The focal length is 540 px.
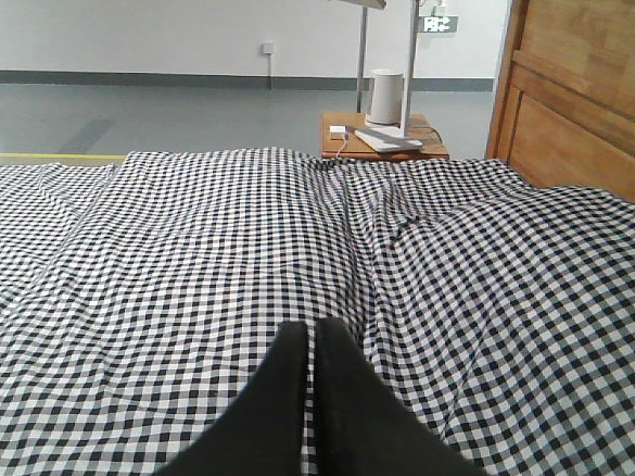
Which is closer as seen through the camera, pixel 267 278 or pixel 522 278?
pixel 522 278

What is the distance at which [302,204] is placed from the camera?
1.062 metres

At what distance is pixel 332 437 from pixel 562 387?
0.577m

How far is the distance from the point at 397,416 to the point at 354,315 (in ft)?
2.438

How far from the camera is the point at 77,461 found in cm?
53.1

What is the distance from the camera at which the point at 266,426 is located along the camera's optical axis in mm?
82

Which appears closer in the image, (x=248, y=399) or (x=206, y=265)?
(x=248, y=399)

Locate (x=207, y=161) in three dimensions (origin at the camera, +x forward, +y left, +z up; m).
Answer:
(1.364, 0.279, 0.196)

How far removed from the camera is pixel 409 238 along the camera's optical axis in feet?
3.186

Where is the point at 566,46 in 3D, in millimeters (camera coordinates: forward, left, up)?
(1132, -521, 403)

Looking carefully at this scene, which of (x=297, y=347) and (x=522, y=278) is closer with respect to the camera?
(x=297, y=347)

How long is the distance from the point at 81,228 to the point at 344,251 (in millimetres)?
570

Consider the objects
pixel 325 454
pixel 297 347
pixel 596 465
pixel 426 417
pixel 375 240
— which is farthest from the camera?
pixel 375 240

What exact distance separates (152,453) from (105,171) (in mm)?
1142

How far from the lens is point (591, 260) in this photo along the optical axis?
0.674m

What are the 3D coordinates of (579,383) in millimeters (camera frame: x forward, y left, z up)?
(572, -273, -151)

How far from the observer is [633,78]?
920mm

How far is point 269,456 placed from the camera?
74 mm

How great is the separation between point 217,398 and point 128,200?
75.5 cm

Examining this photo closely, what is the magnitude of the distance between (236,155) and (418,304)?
69.2 cm

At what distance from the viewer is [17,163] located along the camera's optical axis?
160.5cm

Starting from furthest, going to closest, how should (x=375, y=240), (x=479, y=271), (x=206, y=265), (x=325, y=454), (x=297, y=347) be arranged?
1. (x=375, y=240)
2. (x=206, y=265)
3. (x=479, y=271)
4. (x=297, y=347)
5. (x=325, y=454)

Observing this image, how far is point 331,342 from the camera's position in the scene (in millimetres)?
109
